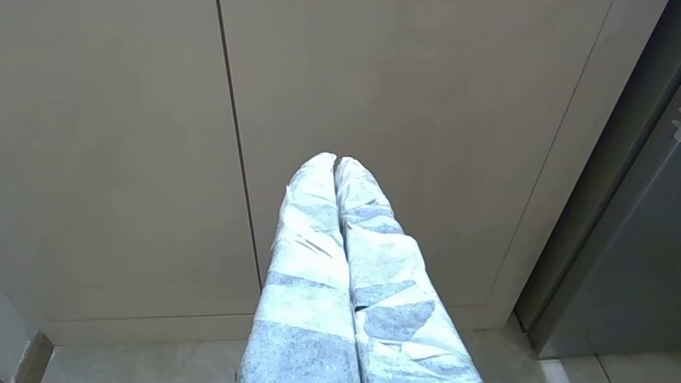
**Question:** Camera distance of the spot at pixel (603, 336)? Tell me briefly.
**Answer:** Its depth is about 106.9cm.

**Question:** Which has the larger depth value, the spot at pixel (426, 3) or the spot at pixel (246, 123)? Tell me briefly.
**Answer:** It's the spot at pixel (246, 123).

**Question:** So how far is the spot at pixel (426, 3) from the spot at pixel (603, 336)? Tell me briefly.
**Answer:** Roughly 84.1cm.

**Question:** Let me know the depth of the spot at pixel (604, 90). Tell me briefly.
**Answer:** About 71.8cm from the camera.

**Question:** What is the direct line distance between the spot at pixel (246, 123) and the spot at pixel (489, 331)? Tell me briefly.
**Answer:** roughly 80.8cm

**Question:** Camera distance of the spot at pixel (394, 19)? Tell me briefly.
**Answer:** Its depth is about 60.4cm.

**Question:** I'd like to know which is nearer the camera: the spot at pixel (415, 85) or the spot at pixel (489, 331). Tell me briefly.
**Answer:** It looks like the spot at pixel (415, 85) is nearer.

